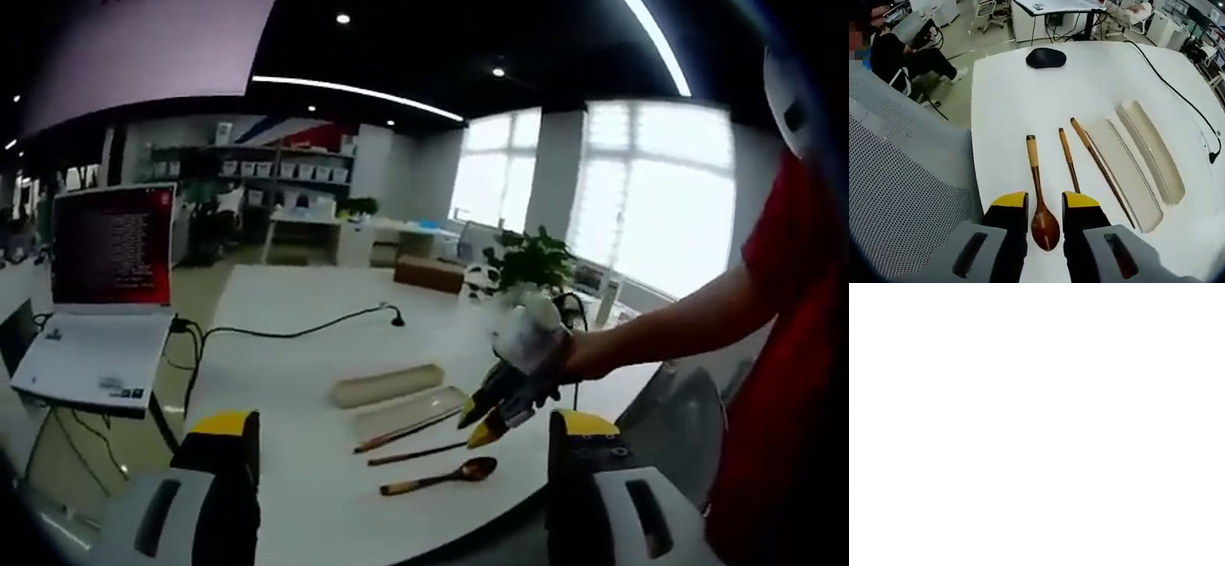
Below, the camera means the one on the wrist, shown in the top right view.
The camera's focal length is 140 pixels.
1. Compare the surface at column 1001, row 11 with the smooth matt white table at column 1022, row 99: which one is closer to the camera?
The smooth matt white table at column 1022, row 99 is closest.
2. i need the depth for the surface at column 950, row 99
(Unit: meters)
Around 1.300 m.
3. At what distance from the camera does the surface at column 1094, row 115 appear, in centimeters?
Its depth is about 25.9 cm.
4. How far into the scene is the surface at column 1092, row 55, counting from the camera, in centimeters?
The camera is 34.1 cm from the surface at column 1092, row 55.
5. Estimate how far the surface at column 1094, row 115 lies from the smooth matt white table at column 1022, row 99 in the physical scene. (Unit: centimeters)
I get 14.7 cm.
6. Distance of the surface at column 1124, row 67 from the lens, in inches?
Looks like 12.6 in.
